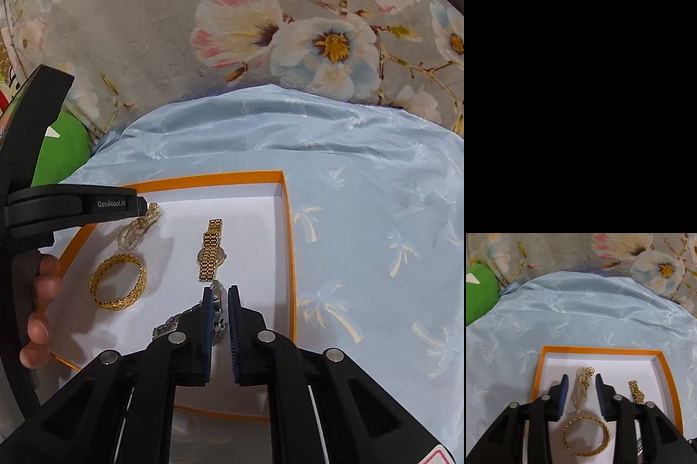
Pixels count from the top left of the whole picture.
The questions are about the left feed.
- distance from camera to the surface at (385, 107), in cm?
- approximately 31.3 cm
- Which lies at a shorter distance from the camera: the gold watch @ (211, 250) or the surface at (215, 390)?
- the surface at (215, 390)
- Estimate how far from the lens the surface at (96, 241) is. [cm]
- approximately 21.6 cm
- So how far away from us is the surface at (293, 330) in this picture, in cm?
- approximately 10.1 cm
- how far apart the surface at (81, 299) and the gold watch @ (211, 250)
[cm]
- approximately 13.4 cm
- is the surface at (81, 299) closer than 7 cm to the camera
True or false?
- false
